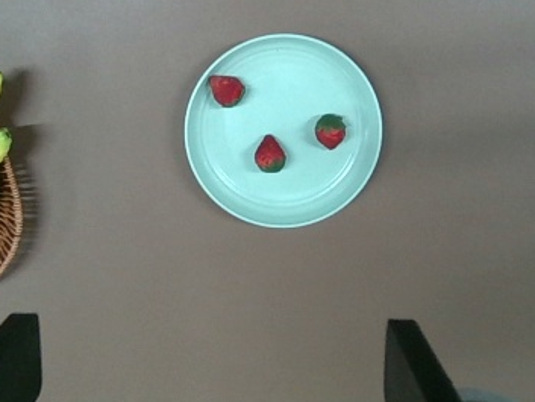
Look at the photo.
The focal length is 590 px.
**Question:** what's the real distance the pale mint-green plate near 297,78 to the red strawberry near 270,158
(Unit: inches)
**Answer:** About 3.4 in, straight-line.

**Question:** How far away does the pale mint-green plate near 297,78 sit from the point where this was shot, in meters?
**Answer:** 0.603 m, roughly.

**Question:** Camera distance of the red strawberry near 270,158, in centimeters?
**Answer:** 58.9 cm or so.

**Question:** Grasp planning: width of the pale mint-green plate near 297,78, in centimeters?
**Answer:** It measures about 19.8 cm.

